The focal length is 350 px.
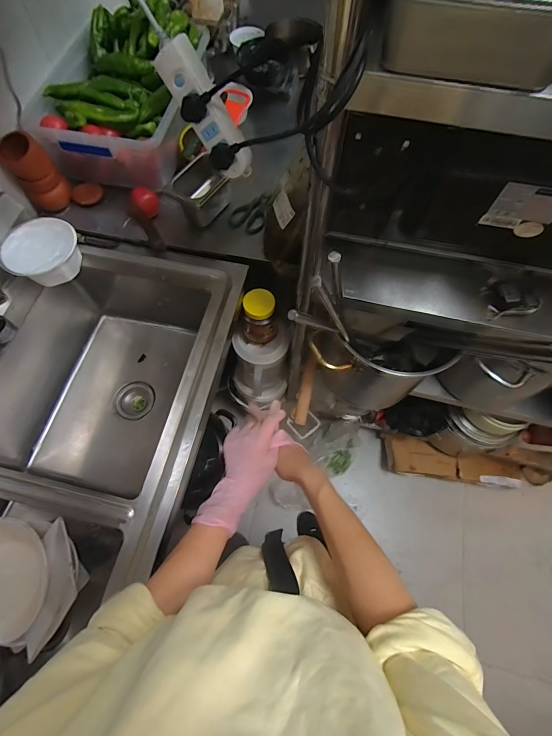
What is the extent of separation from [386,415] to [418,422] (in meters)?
0.109

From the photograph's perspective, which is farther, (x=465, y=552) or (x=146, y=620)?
(x=465, y=552)

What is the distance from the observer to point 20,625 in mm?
706

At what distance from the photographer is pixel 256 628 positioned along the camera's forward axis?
0.941 feet

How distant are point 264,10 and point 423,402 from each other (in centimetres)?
225.4

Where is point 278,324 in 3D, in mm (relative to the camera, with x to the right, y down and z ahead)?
(8, -122, 974)

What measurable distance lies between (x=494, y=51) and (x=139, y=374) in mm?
1135

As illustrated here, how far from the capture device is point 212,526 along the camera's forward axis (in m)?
0.454

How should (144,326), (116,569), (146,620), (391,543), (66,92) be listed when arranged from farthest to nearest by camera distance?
(391,543), (144,326), (66,92), (116,569), (146,620)

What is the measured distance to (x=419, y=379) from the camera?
0.858 meters

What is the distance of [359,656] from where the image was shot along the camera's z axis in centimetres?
27.2

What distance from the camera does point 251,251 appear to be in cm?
91.1

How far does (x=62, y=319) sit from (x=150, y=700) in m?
0.948

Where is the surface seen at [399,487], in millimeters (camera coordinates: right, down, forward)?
(490, 475, 1385)

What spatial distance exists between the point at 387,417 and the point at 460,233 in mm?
752

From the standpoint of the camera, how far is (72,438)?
941mm

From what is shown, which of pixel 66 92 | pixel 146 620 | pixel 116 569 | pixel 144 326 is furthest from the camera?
pixel 144 326

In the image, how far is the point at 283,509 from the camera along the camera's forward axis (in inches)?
53.26

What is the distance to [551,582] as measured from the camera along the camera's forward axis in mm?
1321

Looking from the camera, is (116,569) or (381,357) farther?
(381,357)

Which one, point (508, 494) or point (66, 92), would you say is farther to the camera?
point (508, 494)

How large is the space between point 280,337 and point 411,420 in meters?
0.569

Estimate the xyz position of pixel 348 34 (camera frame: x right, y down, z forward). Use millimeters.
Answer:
(68, -314, 328)
